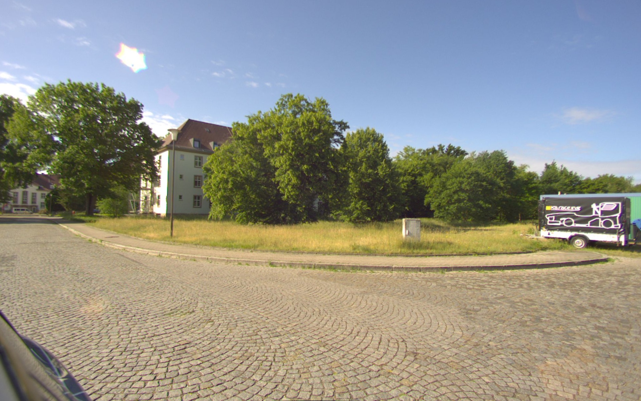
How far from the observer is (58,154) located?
1464 inches

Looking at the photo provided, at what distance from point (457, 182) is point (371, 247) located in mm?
40816

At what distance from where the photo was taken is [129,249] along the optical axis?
13.8 m

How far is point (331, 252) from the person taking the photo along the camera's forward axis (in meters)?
11.8

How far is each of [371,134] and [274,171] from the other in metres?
17.8

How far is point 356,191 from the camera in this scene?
39570mm

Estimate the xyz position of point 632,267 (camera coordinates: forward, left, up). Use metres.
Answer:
(10.57, -10.05, -2.11)

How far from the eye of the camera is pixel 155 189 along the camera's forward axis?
201 feet

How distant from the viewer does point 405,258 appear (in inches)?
441

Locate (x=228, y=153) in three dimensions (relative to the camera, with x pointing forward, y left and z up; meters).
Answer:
(27.95, 7.27, 3.76)

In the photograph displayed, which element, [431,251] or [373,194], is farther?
[373,194]

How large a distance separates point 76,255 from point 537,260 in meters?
15.9

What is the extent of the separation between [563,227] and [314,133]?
1943 cm

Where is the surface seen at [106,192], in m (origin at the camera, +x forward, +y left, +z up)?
(46.24, 29.02, 0.85)

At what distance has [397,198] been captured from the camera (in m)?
43.9

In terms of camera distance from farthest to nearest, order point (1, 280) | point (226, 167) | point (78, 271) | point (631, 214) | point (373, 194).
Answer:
point (373, 194), point (226, 167), point (631, 214), point (78, 271), point (1, 280)

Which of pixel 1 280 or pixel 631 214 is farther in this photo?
pixel 631 214

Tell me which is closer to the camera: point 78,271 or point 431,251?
point 78,271

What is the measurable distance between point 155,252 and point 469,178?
1786 inches

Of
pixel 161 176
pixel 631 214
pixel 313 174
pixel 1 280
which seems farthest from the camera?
pixel 161 176

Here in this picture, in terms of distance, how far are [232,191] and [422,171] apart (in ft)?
188

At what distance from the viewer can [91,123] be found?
44587mm

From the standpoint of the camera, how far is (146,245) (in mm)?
14978
